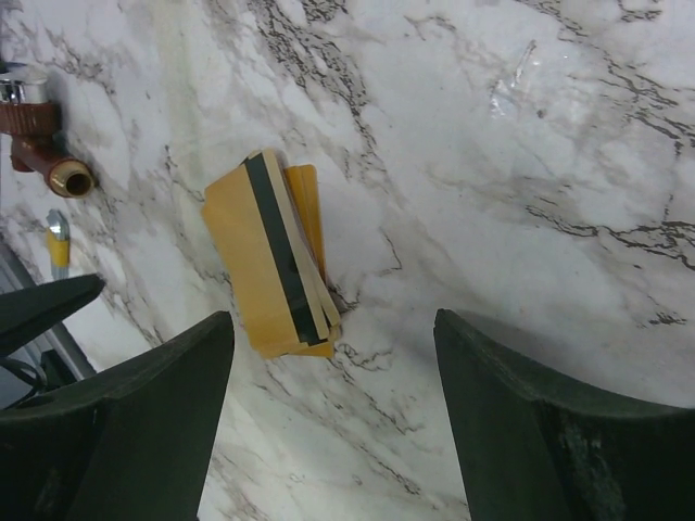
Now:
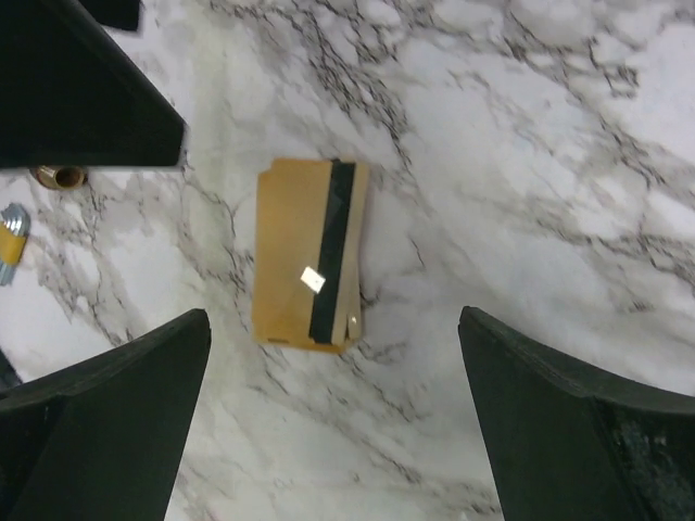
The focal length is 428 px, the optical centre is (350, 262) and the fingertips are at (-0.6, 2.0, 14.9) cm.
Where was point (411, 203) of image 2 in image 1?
[380, 192]
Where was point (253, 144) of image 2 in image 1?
[222, 134]
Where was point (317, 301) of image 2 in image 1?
[293, 306]
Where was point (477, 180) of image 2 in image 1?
[451, 159]
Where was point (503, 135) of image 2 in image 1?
[478, 96]
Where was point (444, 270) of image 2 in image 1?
[422, 270]
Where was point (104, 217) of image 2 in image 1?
[118, 219]
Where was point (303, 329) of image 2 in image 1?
[290, 333]
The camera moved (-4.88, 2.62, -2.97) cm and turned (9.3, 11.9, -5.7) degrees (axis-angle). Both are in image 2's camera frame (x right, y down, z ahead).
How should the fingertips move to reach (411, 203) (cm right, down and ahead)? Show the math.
Same point in image 1: (380, 192)
Lens distortion: small
With the camera's turn undone = (380, 192) rotated by (-9.3, -11.9, 5.7) degrees = (294, 261)
Shift in x = 294 - 411 = -117 px
Pixels from centre = 294 - 350 = -56 px
Depth = (focal length * move right - pixels from centre * move ahead) / shift = (428 * (-4.88) - (-56) * (-2.97)) / (-117) = (-2088.64 - 166.32) / (-117) = -2254.96 / (-117) = 19.3 cm
Right of the camera = (x - centre x) * depth / focal length = (411 - 350) * 19.3 / 428 = 2.8 cm
Down from the camera = (y - centre y) * depth / focal length = (203 - 262) * 19.3 / 428 = -2.7 cm
Offset = (right, down, depth) - fingertips = (2.8, -2.7, 19.3) - (-0.6, 2.0, 14.9) = (3.4, -4.7, 4.4) cm
If I closed now, would that point be between the fingertips? no
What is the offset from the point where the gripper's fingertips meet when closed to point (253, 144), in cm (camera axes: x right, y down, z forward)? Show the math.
Same point in image 1: (222, 134)
Lens distortion: small
With the camera's turn undone = (222, 134) rotated by (-9.3, -11.9, 5.7) degrees = (136, 182)
Shift in x = 136 - 253 = -117 px
Pixels from centre = 136 - 350 = -214 px
Depth = (focal length * move right - pixels from centre * move ahead) / shift = (428 * (-4.88) - (-214) * (-2.97)) / (-117) = (-2088.64 - 635.58) / (-117) = -2724.22 / (-117) = 23.3 cm
Right of the camera = (x - centre x) * depth / focal length = (253 - 350) * 23.3 / 428 = -5.3 cm
Down from the camera = (y - centre y) * depth / focal length = (144 - 262) * 23.3 / 428 = -6.4 cm
Offset = (right, down, depth) - fingertips = (-5.3, -6.4, 23.3) - (-0.6, 2.0, 14.9) = (-4.7, -8.4, 8.4) cm
If I closed now, would that point be between the fingertips? no
